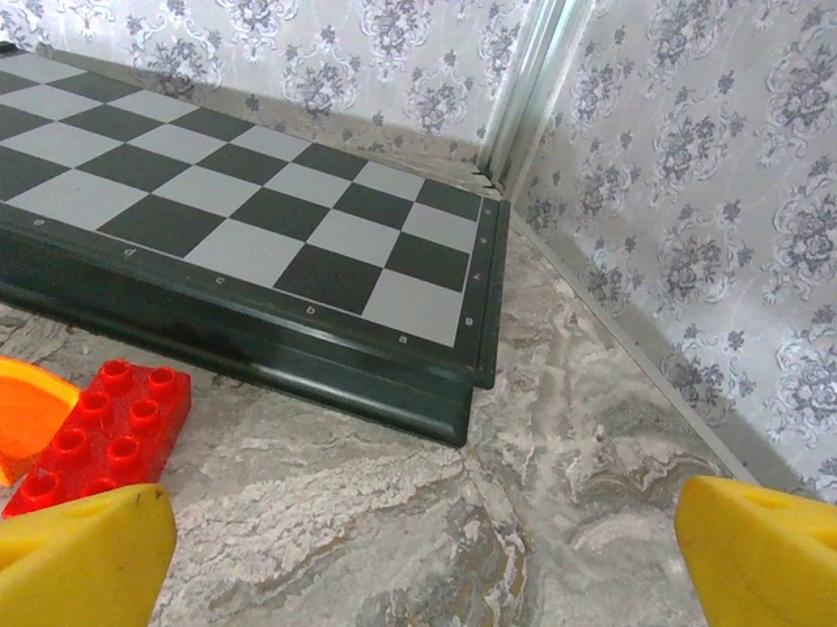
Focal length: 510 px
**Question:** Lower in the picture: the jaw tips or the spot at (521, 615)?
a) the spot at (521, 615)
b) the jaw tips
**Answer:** a

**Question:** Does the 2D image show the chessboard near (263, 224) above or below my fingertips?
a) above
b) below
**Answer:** a

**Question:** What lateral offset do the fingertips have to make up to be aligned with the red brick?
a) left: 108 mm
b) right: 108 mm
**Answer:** a

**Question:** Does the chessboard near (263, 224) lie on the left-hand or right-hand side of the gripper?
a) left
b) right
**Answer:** a

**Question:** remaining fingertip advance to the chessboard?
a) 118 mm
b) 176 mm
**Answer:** b

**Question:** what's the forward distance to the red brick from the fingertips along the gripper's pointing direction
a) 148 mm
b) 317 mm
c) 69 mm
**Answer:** c

